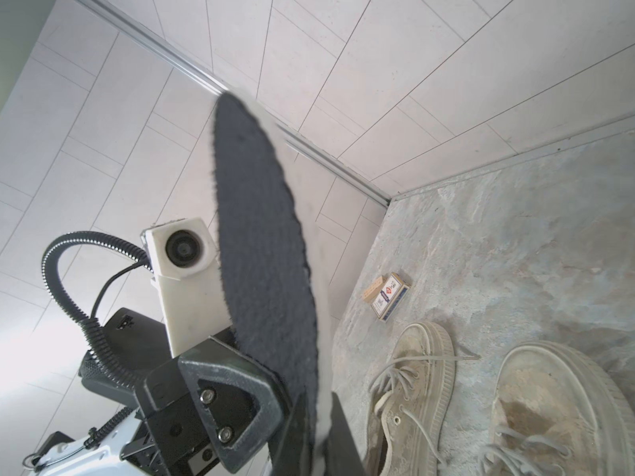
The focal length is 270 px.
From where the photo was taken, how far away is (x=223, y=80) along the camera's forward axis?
741 mm

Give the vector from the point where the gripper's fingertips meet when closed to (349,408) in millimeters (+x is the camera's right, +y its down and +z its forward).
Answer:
(66, 278, 451)

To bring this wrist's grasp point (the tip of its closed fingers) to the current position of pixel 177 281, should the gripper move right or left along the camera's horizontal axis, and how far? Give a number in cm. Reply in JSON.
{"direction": "left", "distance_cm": 9.1}

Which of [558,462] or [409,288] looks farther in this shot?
[409,288]

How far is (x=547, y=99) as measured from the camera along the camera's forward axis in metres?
0.372

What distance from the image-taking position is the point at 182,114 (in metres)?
0.737

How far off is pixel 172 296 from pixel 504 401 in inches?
12.63

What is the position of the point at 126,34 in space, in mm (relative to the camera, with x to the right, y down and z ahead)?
(-489, -484, 706)

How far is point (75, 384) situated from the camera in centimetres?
68.0

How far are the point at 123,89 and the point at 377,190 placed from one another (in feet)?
2.393

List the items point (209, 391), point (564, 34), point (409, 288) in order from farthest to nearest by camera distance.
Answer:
point (409, 288) > point (564, 34) > point (209, 391)

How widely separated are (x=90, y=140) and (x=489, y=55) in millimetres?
869

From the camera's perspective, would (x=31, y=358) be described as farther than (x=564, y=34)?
Yes

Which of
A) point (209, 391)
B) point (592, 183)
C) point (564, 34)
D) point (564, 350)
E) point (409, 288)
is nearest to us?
point (209, 391)

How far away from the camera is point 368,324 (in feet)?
2.030

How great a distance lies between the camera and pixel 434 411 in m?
0.346

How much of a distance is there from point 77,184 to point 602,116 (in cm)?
103.2

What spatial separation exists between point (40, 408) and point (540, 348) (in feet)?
3.494

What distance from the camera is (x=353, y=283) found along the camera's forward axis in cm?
82.2

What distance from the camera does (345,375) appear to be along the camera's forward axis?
2.001 ft

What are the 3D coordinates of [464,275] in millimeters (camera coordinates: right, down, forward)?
(242, 59, 438)

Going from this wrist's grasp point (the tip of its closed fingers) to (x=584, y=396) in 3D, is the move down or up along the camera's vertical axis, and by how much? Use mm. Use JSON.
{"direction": "down", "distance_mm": 64}

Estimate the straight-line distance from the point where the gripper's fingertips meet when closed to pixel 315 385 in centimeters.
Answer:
2.3

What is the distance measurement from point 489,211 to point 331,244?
17.41 inches

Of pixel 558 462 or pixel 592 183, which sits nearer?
pixel 558 462

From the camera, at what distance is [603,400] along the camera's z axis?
21.1 centimetres

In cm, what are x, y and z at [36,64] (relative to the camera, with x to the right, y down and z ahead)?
(-68.2, -39.2, 66.5)
